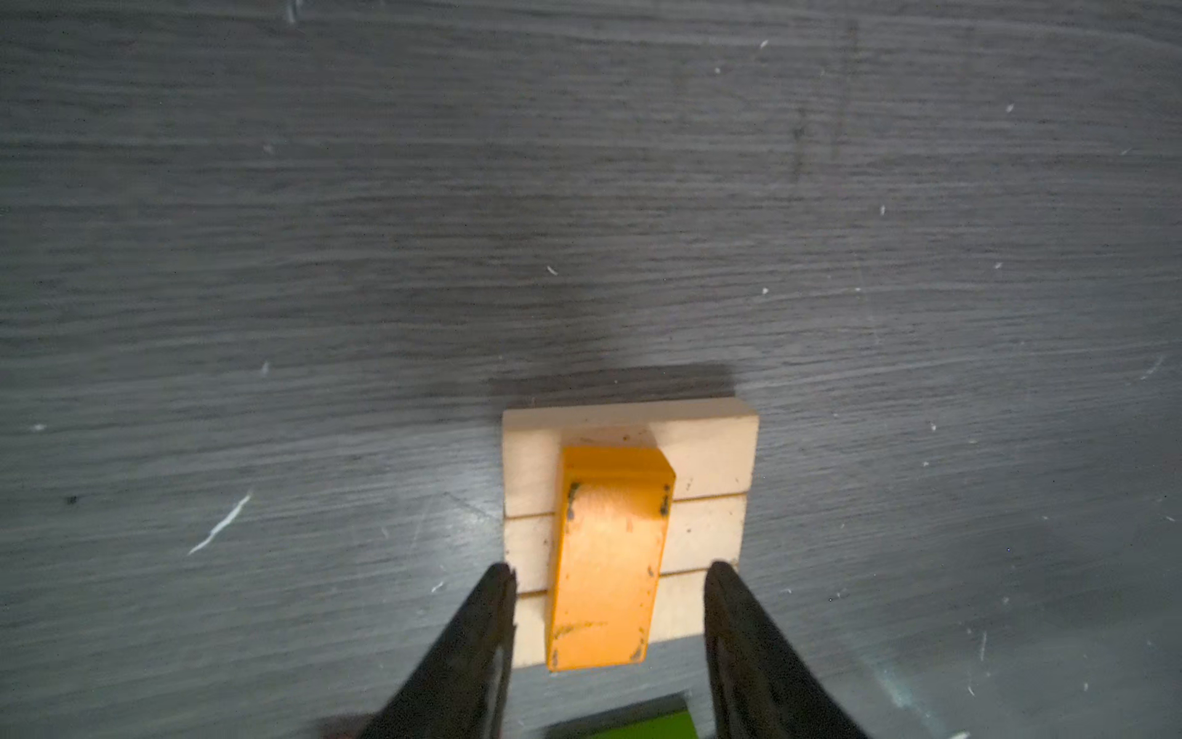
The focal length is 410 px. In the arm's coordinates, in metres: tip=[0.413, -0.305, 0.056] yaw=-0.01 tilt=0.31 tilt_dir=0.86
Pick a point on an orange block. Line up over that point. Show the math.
Orange block: pixel (617, 483)
Spot straight below the gripper: (591, 555)
Gap right in the image ≈ 0.007 m
Gap up in the image ≈ 0.018 m
Image right, in the arm's axes = (cos(yaw), sin(yaw)) = (cos(-0.01), sin(-0.01)) = (1.000, -0.010)
Image up, in the arm's axes = (-sin(yaw), cos(yaw)) = (0.010, 1.000)
Move = gap right · image right + gap up · image up = 0.007 · (1.000, -0.010) + 0.018 · (0.010, 1.000) = (0.007, 0.018) m
New position = tip + move = (0.413, -0.305) + (0.007, 0.018) = (0.420, -0.287) m
Length of the move = √(0.007² + 0.018²) = 0.019 m
Lined up to begin with (within 0.02 m)? 0.019 < 0.02, so yes
